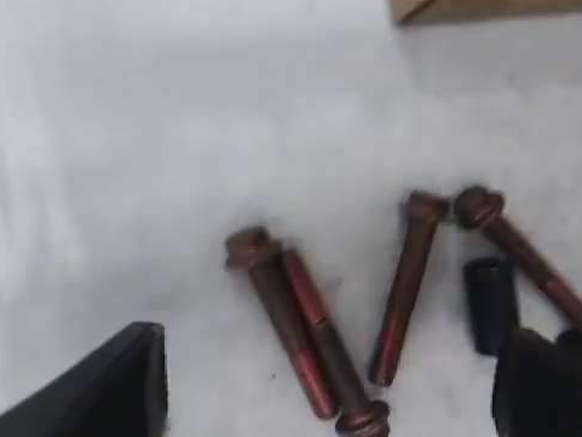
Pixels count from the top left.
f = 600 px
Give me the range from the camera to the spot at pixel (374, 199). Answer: 21.2 centimeters or so.
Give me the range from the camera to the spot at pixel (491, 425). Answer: 22.4 centimeters or so.
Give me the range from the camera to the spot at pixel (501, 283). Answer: 21.0 centimeters or so.
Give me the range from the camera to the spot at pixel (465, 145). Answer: 21.9 centimeters or so.
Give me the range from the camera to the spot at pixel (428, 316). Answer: 21.7 centimeters or so.
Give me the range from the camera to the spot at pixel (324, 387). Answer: 20.4 centimeters or so.
